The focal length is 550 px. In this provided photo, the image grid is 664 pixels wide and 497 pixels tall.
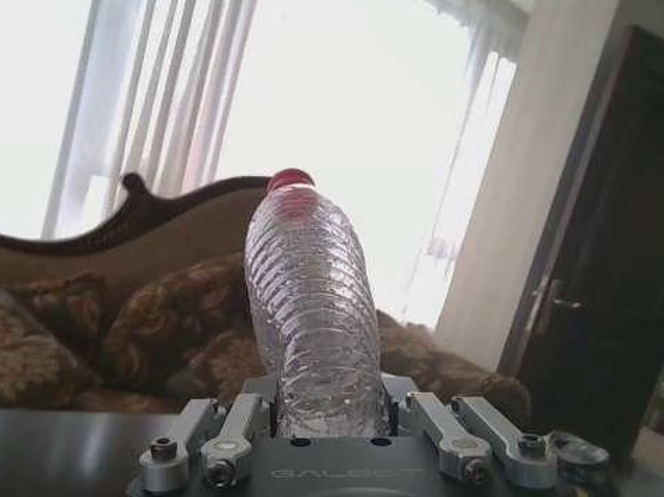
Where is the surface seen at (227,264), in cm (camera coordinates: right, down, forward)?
(-31.8, 4.8, 165.3)

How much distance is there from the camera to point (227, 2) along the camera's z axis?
2.306 meters

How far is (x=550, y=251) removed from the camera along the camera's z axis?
226.2cm

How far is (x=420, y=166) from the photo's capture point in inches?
120.80

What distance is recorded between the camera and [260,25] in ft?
7.900

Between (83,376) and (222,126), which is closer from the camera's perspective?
(83,376)

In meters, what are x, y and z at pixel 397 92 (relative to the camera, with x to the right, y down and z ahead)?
(0.334, -0.801, 2.878)

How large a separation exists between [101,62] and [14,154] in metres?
0.476

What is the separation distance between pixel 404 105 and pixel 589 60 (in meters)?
0.911

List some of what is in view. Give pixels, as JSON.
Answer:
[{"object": "bottle", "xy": [312, 300]}]

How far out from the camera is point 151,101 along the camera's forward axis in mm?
2209

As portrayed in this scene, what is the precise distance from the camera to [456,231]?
10.978ft

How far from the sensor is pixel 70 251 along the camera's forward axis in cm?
158.8

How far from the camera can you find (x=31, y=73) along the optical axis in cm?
194.2

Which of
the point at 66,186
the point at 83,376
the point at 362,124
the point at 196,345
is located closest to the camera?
the point at 83,376

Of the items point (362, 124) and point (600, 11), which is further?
point (362, 124)

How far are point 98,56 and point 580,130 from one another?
190.7 cm

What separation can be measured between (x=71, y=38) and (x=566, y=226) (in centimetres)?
201.1
